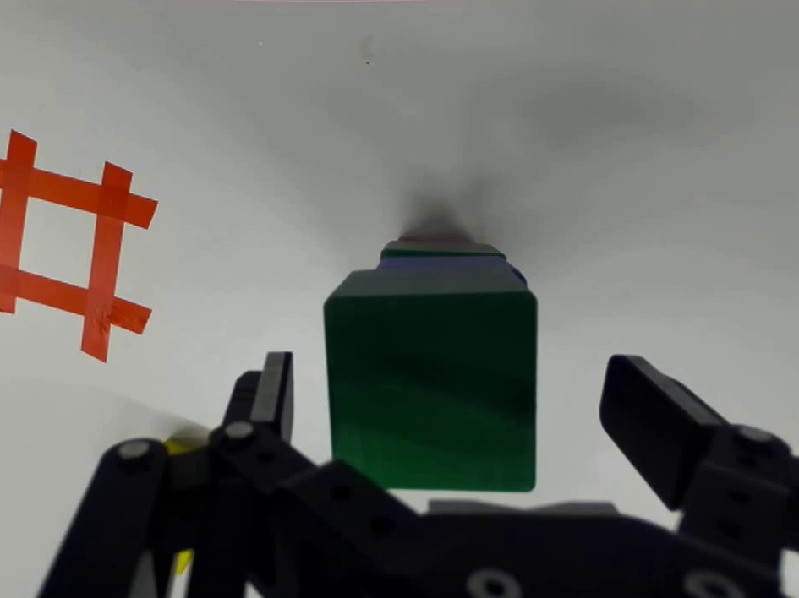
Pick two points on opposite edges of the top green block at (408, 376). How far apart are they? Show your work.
Actual size ≈ 4.8 cm
Edges: (328, 376), (534, 376)
Apparent size = 534 - 328 = 206 px
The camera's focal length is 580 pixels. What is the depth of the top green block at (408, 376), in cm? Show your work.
Depth = focal length * actual size / apparent size = 580 * 4.8 / 206 = 13.5 cm
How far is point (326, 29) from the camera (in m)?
0.316
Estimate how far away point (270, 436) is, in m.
0.114
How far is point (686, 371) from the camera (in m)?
0.322
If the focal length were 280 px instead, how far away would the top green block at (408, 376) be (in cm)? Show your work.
Depth = focal length * actual size / apparent size = 280 * 4.8 / 206 = 6.5 cm
